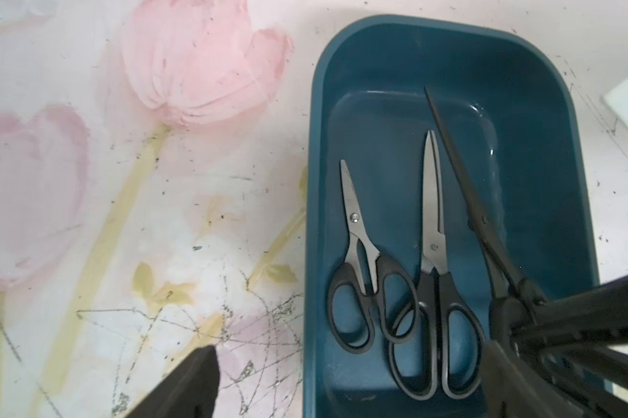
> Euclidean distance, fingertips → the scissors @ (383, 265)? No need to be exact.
13cm
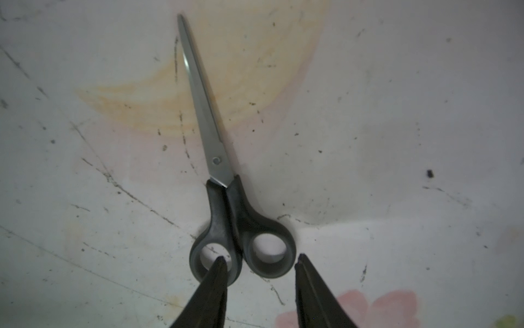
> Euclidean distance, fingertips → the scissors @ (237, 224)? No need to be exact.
2cm
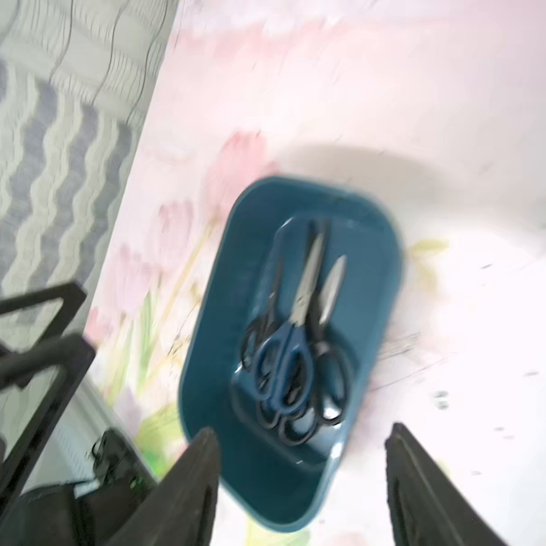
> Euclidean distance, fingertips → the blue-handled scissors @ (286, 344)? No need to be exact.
19cm
